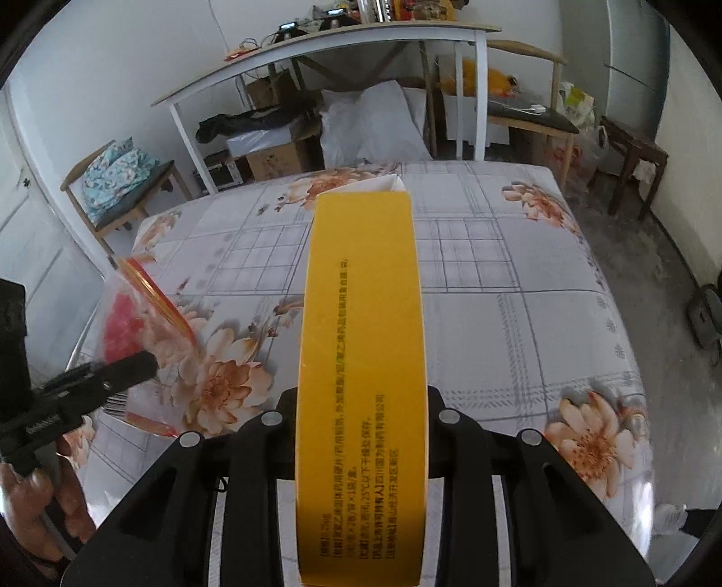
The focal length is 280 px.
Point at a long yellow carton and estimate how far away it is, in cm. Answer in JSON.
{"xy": [362, 425], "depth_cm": 5.9}
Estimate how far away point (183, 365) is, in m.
0.20
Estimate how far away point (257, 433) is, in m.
0.07
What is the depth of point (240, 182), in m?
1.51
